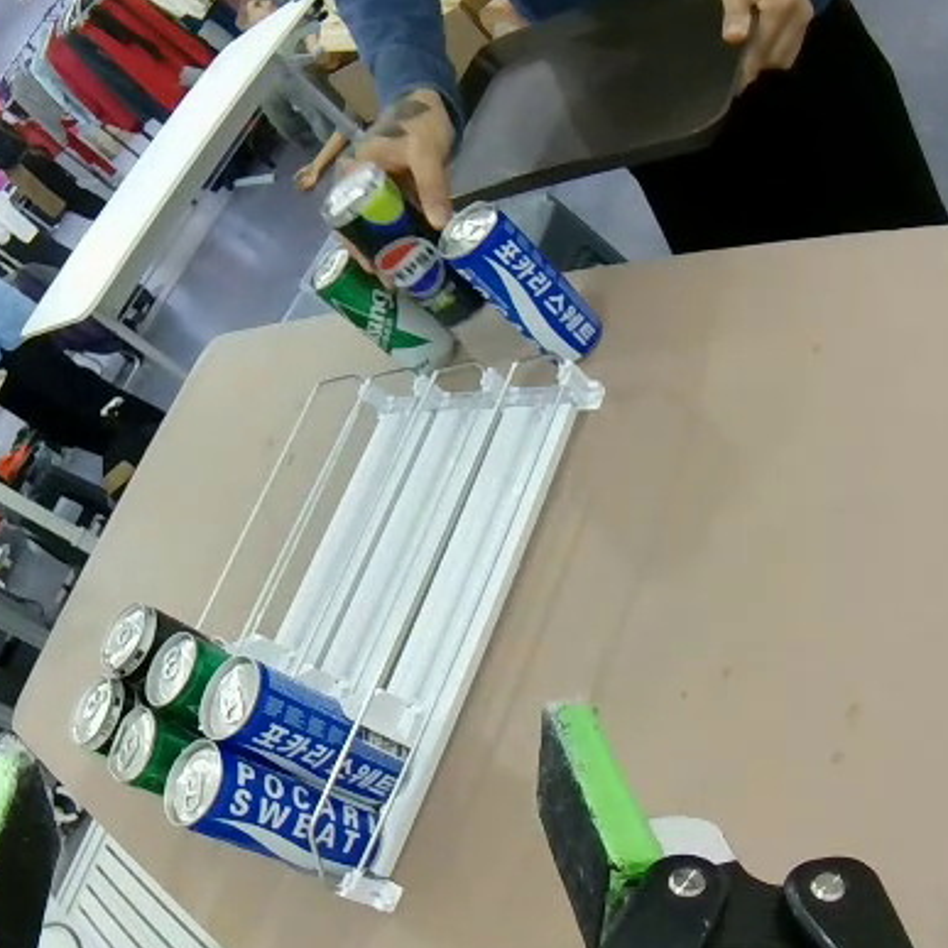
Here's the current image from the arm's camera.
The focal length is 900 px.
What's the distance from my viewpoint to the can at pixel <488, 246>?
22.8 in.
Check the length of the can at pixel <488, 246>.
5.4 in.
the can at pixel <488, 246>, width
2.0 in.
Determine the distance from the can at pixel <488, 246> to the rack at pixel <395, 564>.
9.5 in.
